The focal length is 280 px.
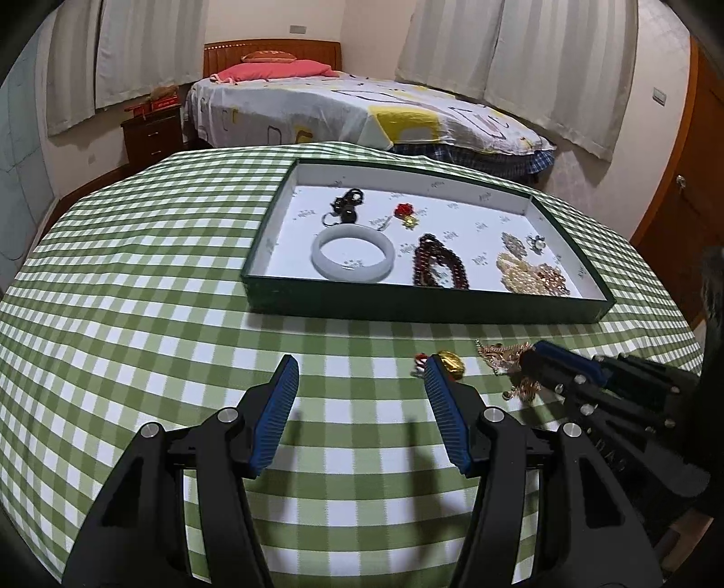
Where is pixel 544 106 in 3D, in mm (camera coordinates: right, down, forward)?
(1040, -1059, 1068)

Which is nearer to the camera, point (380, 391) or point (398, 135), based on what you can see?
point (380, 391)

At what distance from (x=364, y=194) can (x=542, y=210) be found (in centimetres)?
24.3

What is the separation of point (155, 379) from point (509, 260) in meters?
0.306

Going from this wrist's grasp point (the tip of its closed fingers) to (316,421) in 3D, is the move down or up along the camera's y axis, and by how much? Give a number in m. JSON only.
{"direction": "down", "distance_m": 0.035}

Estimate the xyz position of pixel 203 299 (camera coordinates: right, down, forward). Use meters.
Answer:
(-0.117, 0.006, 0.182)

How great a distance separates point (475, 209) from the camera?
0.334m

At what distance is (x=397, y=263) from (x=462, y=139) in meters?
0.671

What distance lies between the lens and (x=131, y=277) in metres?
0.186

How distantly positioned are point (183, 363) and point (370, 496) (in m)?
0.134

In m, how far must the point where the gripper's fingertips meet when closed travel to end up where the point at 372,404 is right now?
0.033

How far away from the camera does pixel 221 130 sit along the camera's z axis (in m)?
1.097

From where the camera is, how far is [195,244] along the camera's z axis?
225mm

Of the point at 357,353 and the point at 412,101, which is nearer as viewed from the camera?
the point at 357,353

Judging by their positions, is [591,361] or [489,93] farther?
[489,93]

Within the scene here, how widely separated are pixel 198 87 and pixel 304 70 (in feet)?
2.618

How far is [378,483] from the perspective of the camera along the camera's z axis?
0.115 metres

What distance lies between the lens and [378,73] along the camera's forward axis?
1.928m

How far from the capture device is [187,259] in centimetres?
20.9

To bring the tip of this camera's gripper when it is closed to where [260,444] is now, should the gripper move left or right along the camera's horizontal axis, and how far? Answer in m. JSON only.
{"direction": "left", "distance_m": 0.029}

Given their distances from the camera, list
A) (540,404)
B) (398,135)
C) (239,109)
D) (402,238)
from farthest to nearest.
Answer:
(239,109), (398,135), (402,238), (540,404)

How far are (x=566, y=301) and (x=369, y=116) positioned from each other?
0.488 m

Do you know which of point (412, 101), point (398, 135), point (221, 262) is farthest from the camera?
point (412, 101)

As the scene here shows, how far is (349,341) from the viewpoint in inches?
6.90

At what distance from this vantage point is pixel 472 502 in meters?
0.108

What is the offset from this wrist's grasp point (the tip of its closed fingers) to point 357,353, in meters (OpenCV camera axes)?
(-0.003, 0.004, 0.039)

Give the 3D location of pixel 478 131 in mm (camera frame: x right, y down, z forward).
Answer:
(384, -530, 752)
